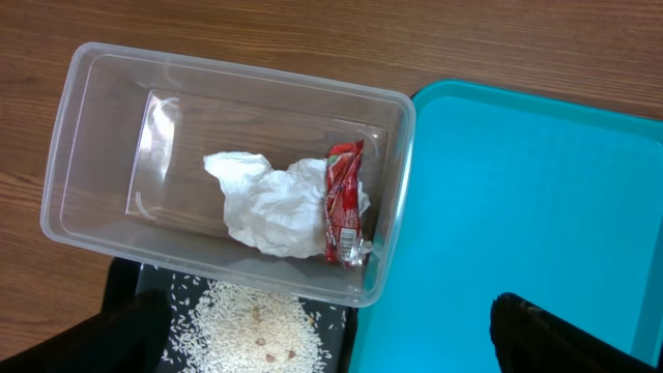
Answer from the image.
How long is the red wrapper in reality? Answer in inches. 5.0 inches
the red wrapper, width
Answer in inches. 1.3 inches
